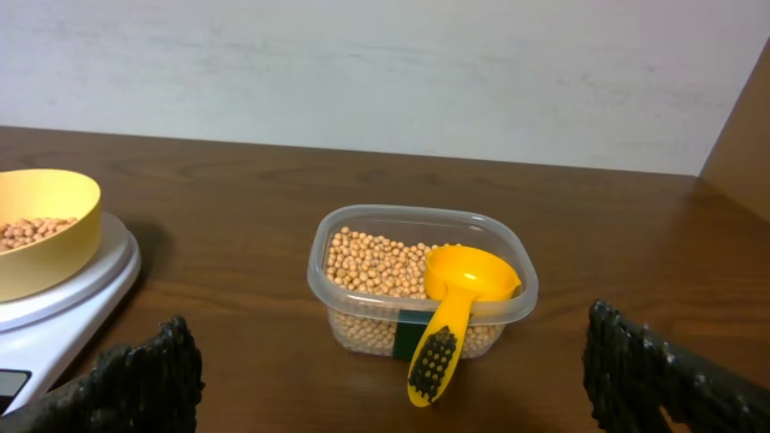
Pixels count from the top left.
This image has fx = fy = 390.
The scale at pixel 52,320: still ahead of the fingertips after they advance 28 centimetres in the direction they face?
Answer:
No
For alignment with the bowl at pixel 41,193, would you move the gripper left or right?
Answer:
left
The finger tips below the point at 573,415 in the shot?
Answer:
No
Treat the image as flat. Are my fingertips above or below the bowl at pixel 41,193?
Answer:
Below
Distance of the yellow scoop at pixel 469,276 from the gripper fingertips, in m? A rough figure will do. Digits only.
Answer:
0.21
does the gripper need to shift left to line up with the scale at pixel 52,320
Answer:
Yes
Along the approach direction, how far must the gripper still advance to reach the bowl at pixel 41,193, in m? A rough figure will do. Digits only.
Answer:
0.22
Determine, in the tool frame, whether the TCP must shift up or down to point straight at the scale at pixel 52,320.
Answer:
down
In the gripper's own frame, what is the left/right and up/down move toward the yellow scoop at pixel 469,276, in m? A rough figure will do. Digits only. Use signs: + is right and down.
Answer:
(0.07, 0.10)
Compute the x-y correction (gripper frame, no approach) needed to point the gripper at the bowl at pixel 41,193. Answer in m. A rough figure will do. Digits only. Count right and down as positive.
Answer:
(-0.28, 0.04)
